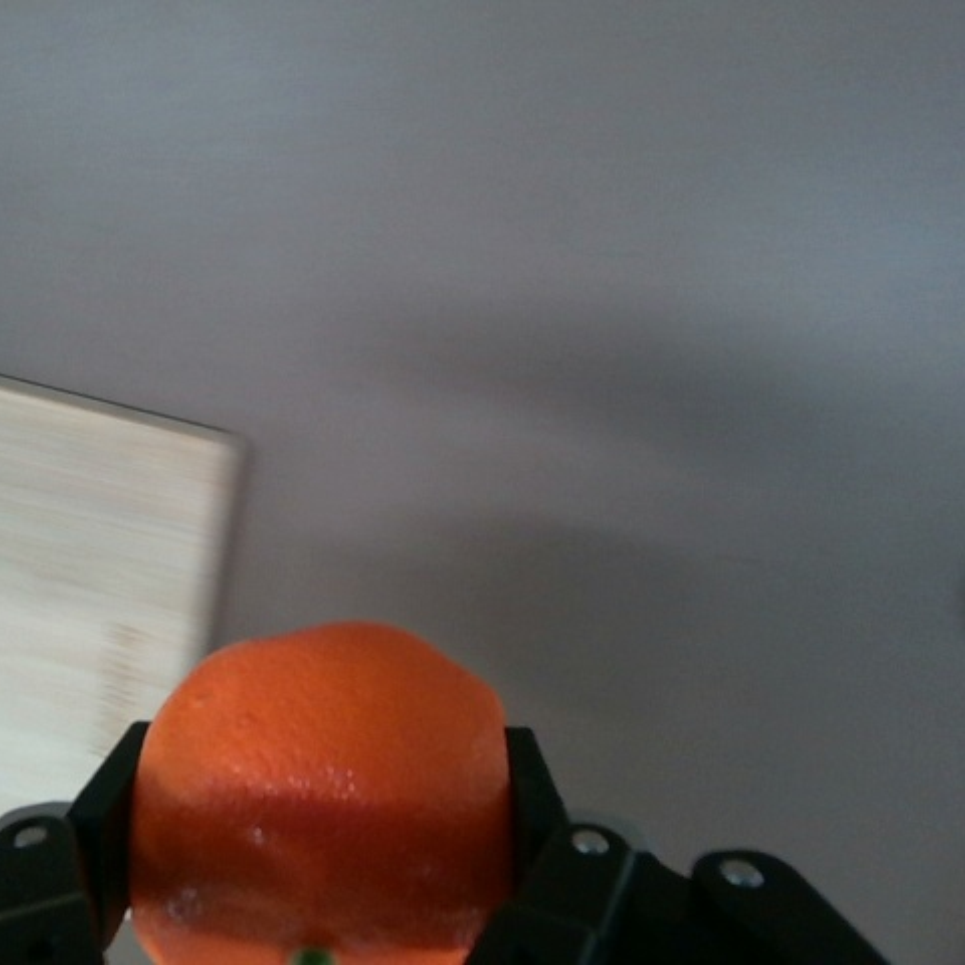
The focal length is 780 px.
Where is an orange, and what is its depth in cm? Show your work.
Location: (322, 805)
Endpoints: (135, 794), (509, 794)
Size in pixels = 509 − 135 = 374 px
Physical size ≈ 6.1 cm
Distance = focal length × physical size / size in pixels = 780 × 6.1 / 374 = 12.7 cm
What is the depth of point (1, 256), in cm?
27.8
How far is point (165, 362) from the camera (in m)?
0.289
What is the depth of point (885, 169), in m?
0.260
